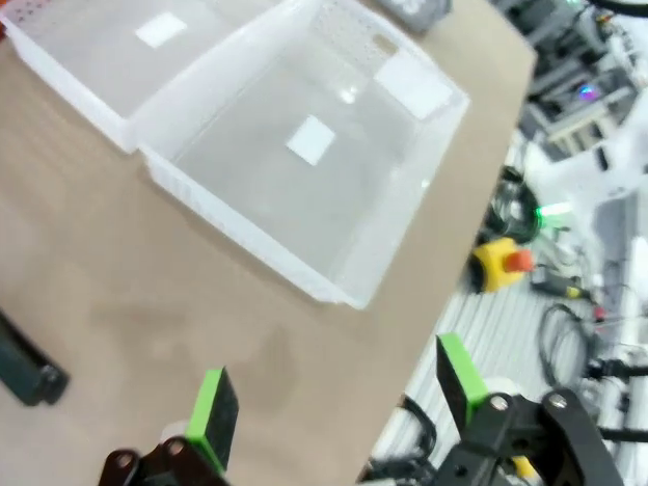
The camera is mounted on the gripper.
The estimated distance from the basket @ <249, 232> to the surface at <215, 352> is 112mm.
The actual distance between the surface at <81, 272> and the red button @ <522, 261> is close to 583mm.
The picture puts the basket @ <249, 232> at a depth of 264mm.
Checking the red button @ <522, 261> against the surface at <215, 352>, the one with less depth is the surface at <215, 352>.
